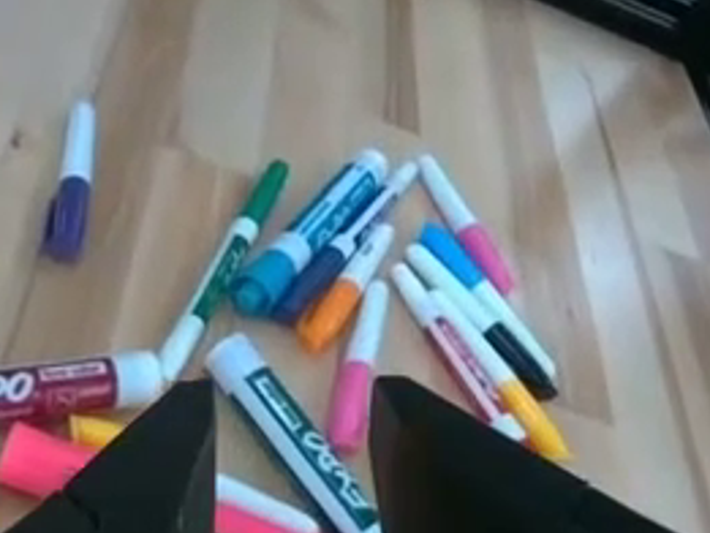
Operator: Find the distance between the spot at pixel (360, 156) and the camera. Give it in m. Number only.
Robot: 0.417
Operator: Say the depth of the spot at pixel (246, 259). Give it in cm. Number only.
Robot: 36.2
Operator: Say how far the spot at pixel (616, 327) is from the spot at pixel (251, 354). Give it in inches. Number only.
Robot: 8.5
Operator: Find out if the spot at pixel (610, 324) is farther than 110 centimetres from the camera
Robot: no
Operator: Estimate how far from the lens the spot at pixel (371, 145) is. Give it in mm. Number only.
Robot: 456
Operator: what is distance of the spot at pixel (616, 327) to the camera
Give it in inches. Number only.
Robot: 17.8
